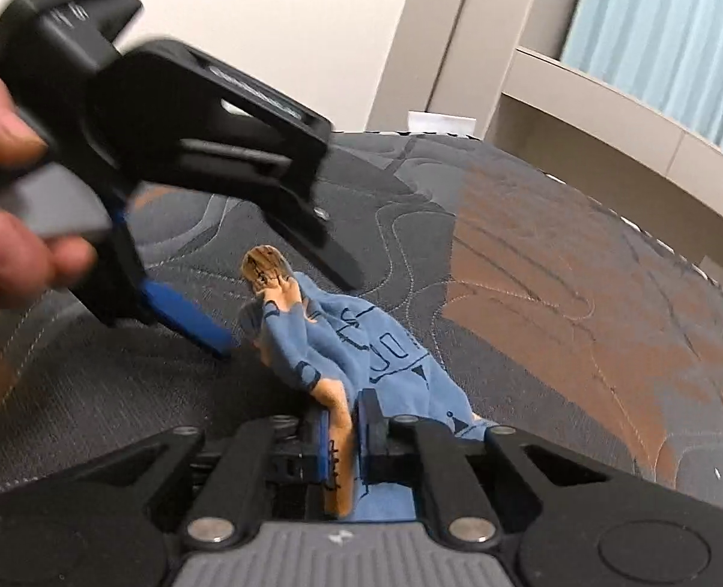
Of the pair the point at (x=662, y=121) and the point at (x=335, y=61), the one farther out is the point at (x=335, y=61).
